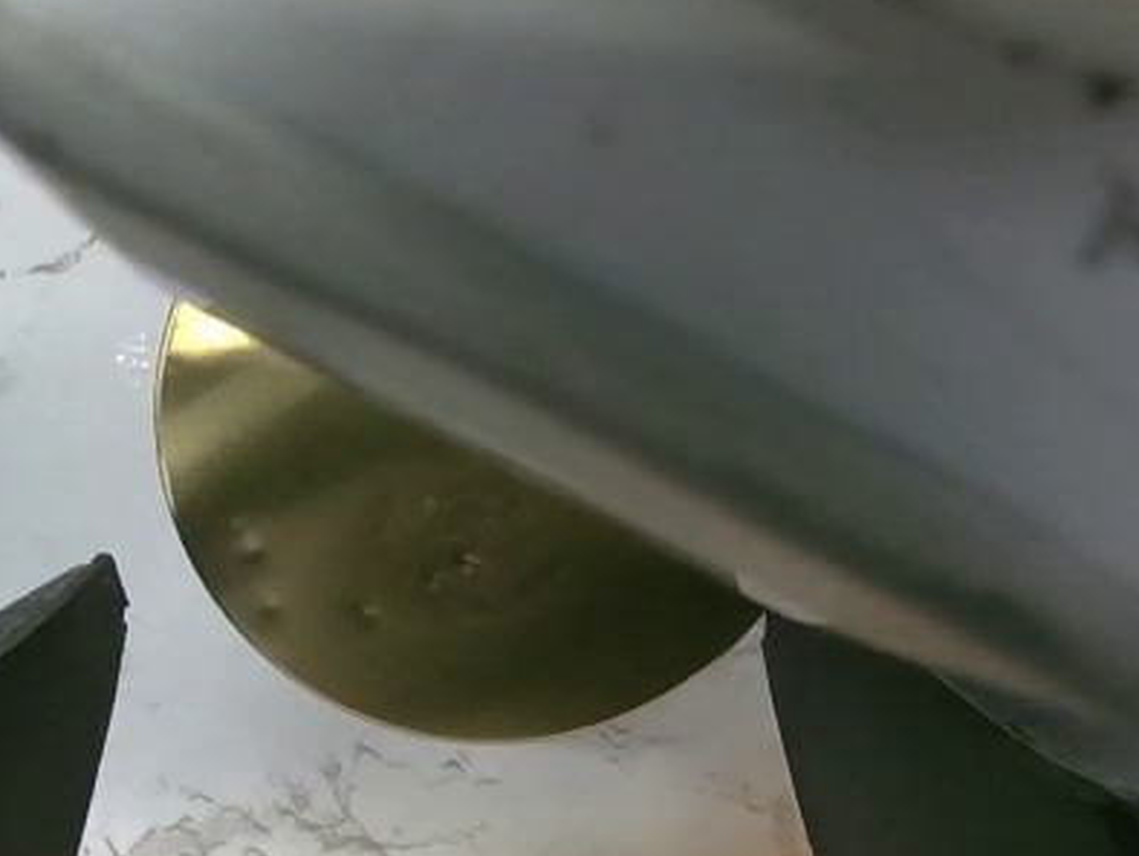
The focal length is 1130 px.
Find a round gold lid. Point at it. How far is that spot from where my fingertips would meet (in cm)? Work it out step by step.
Where the fingertips would meet: pixel (437, 609), depth: about 14.9 cm
Round gold lid: pixel (435, 591), depth: about 14.1 cm
Forward = object depth - fingertip depth = 14.1 - 14.9 = -0.8 cm
Right of the fingertips: about 0.0 cm
Down from the fingertips: about -0.3 cm
Total distance = sqrt(forward^2 + right^2 + down^2) = sqrt((-0.8)^2 + 0.0^2 + (-0.3)^2) = 0.9 cm
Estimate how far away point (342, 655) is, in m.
0.143
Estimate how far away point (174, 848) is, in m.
0.219
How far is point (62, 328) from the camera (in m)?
0.202
